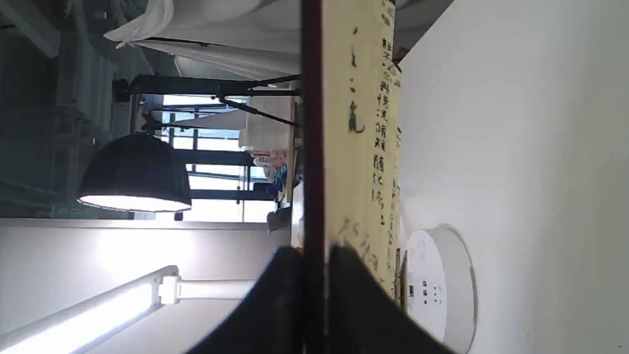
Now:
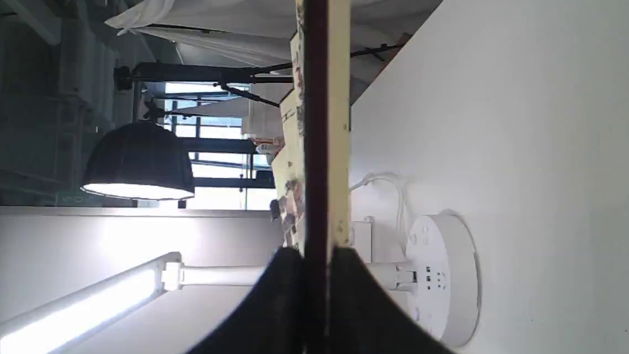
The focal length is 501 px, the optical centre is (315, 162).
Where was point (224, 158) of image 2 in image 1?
[221, 170]
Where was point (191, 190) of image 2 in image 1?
[188, 202]
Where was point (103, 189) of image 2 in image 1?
[100, 201]
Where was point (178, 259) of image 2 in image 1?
[175, 273]
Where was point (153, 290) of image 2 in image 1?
[150, 304]
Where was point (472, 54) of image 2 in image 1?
[467, 71]
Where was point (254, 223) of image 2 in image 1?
[251, 236]
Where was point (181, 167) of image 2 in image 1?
[178, 179]
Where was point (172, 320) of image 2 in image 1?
[167, 333]
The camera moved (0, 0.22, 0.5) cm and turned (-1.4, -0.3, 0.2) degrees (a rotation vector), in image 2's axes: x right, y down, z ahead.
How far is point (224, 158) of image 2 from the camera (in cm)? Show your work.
In image 1: (221, 170)
Lens distortion: small
Without the rotation = (221, 170) rotated by (1.4, 0.3, -0.2) degrees = (224, 158)
Shift in x = 224 - 224 = 0 px, too small to triangulate
Depth by eye ~ 556.8 cm
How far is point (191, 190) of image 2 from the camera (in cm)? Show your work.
In image 1: (188, 202)
Lens distortion: small
Without the rotation = (188, 202) rotated by (1.4, 0.3, -0.2) degrees = (191, 190)
Shift in x = 191 - 191 = 0 px, too small to triangulate
Depth by eye ~ 356.6 cm
